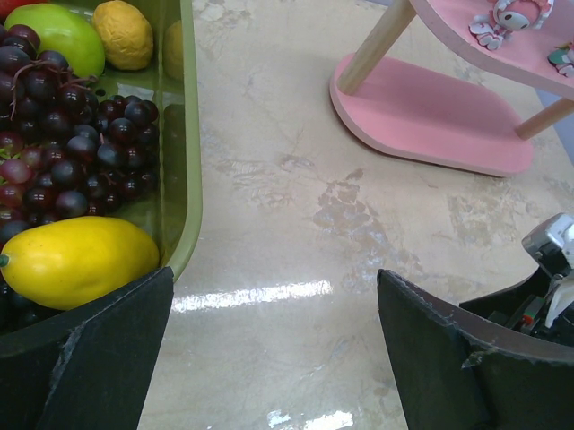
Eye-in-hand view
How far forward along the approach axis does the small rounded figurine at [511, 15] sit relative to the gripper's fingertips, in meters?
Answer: 0.264 meters
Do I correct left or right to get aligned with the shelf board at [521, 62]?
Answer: Right
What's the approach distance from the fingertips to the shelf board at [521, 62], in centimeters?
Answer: 27.4 centimeters
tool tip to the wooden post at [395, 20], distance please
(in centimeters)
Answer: 35.7 centimeters
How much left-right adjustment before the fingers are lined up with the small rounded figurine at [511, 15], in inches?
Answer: Right: 8.2 inches
